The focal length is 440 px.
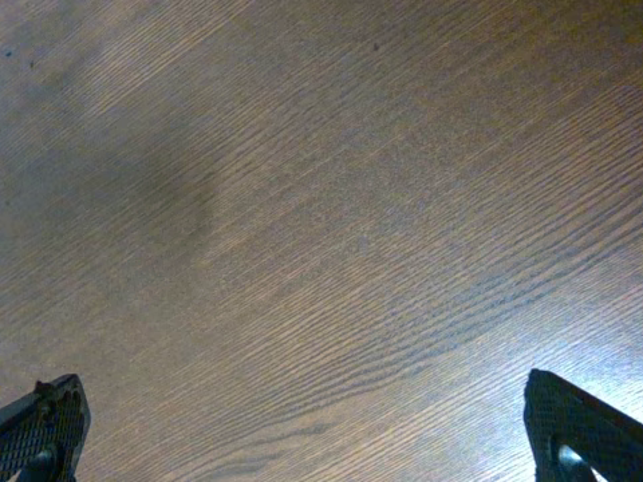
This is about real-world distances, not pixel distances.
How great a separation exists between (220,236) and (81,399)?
0.684 ft

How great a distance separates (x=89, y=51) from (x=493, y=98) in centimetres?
29.6

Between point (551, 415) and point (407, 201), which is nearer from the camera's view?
point (551, 415)

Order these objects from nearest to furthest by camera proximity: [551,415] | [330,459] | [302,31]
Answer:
1. [551,415]
2. [330,459]
3. [302,31]

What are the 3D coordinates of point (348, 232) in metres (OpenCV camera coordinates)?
(0.018, -0.006, 0.289)

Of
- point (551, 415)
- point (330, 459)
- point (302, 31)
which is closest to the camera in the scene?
point (551, 415)

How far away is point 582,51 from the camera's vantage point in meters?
0.284

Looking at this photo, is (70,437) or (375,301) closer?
(70,437)

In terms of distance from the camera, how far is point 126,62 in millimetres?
316

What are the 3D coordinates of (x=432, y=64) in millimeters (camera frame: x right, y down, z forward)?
(73, -117, 293)

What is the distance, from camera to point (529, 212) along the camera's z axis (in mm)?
279

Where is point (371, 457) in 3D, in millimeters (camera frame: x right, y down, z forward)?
(31, 136, 275)

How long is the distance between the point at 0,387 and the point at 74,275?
10.0 centimetres

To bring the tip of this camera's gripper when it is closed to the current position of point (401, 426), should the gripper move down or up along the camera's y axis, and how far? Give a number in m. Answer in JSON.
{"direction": "down", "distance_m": 0.082}

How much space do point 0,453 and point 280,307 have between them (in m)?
0.223

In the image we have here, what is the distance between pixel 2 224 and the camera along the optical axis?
12.40 inches

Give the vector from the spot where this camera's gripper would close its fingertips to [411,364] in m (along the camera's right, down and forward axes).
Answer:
(0.063, 0.044, 0.183)

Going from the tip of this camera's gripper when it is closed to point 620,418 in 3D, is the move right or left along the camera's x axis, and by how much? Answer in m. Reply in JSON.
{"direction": "right", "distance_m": 0.055}

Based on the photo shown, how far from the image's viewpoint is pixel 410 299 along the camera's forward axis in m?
0.281

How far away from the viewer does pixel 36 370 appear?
302 millimetres

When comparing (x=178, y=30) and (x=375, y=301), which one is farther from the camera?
(x=178, y=30)

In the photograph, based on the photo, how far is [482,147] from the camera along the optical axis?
0.935 feet

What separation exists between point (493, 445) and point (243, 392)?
0.522 ft

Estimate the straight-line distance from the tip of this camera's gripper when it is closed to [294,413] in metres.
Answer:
0.203

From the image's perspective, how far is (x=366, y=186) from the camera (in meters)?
0.290

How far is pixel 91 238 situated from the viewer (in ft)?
1.006
